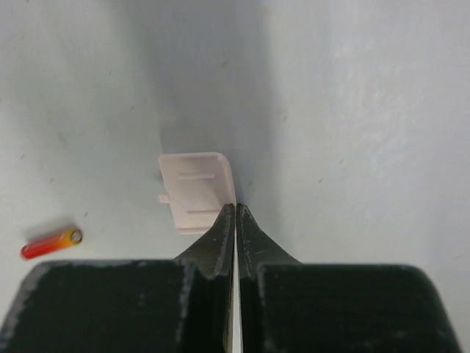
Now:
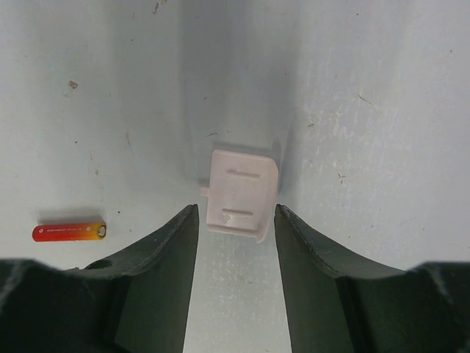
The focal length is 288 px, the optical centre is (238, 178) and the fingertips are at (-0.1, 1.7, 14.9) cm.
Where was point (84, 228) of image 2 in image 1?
[58, 237]
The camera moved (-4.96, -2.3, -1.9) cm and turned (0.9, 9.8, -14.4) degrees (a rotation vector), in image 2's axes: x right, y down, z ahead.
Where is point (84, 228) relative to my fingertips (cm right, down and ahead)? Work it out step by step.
Match in image 1: (58, 237)
Lens distortion: small
With the camera's turn undone = (58, 237) rotated by (-0.9, -9.8, 14.4) degrees = (-31, 190)
Disparity in x = -31 - 84 = -115 px
Pixels from centre = -31 - 238 = -269 px
Depth = (focal length * move right - pixels from centre * move ahead) / disparity = (288 * (-4.96) - (-269) * (-1.9)) / (-115) = (-1428.48 - 511.1) / (-115) = -1939.58 / (-115) = 16.9 cm
Right of the camera = (x - centre x) * depth / focal length = (84 - 238) * 16.9 / 288 = -9.0 cm
Down from the camera = (y - centre y) * depth / focal length = (228 - 178) * 16.9 / 288 = 2.9 cm
Offset = (right, down, depth) - fingertips = (-9.0, 2.9, 16.9) - (-0.1, 1.7, 14.9) = (-8.9, 1.2, 2.0) cm
Would closing now pinch that exact spot? no
